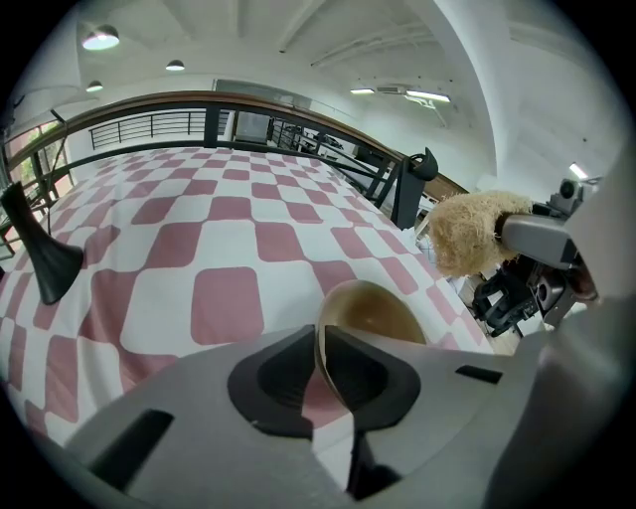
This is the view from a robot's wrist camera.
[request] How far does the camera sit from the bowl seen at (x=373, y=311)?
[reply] approx. 14.5 cm
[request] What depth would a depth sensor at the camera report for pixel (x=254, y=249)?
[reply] approx. 19.4 cm
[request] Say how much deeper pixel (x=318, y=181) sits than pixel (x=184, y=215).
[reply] approx. 30.0 cm
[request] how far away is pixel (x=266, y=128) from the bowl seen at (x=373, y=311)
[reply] approx. 742.6 cm
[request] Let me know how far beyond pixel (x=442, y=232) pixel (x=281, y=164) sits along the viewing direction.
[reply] approx. 42.0 cm
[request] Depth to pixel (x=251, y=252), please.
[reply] approx. 18.8 cm
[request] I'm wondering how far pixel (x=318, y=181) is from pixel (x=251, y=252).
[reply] approx. 39.8 cm
